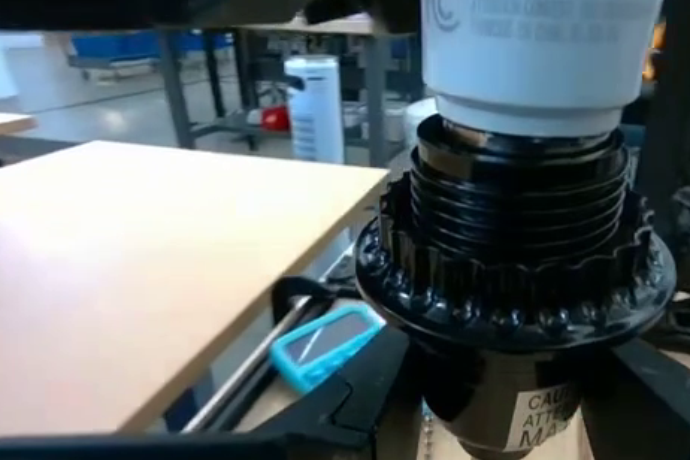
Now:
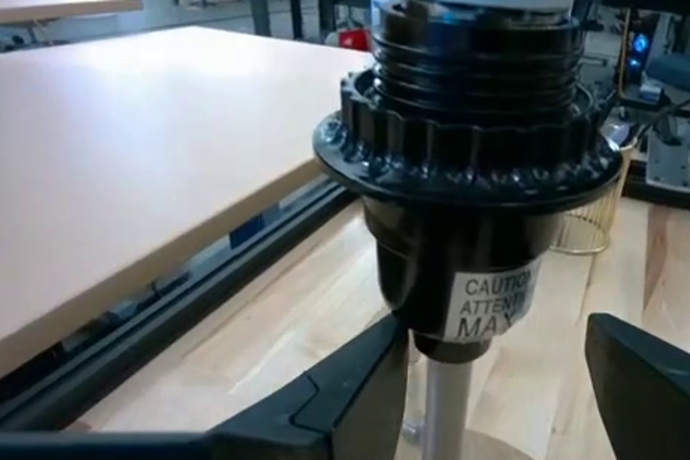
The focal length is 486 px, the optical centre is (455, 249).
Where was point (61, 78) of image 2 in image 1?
out of view
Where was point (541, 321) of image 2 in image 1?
out of view
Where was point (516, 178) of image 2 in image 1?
moved
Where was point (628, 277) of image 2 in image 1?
[564, 453]
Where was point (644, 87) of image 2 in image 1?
hidden
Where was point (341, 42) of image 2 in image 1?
[263, 120]
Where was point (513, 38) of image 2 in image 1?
moved
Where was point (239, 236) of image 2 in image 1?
hidden
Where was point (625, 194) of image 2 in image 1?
hidden
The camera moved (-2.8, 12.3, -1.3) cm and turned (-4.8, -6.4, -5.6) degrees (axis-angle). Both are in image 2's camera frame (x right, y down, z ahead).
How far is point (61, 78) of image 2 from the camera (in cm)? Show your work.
Match in image 1: out of view, so can't triangulate
Depth by eye ≈ 76.0 cm
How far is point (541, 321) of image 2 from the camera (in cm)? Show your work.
Match in image 1: out of view, so can't triangulate
Depth by eye ≈ 36.0 cm
